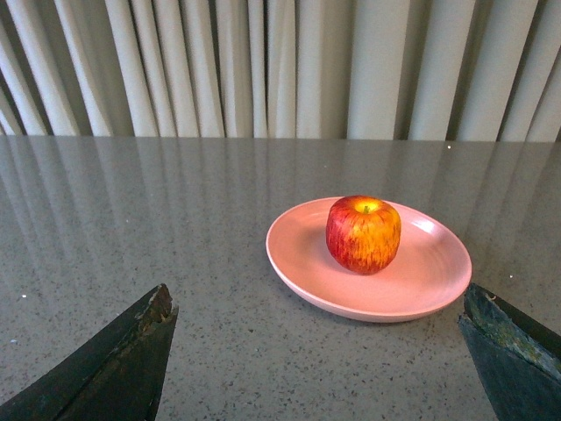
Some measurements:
(1) Depth of the shallow pink plate seen at (x=421, y=281) from the viewer?
Solution: 13.0 inches
(2) Looking at this photo, what's the depth of the spot at pixel (x=301, y=229)?
Solution: 15.6 inches
(3) From this vantage point, how far off is the spot at pixel (x=379, y=100)?
Solution: 26.9 inches
(4) From the camera, how far is the spot at pixel (x=145, y=375)?
Solution: 3.2 inches
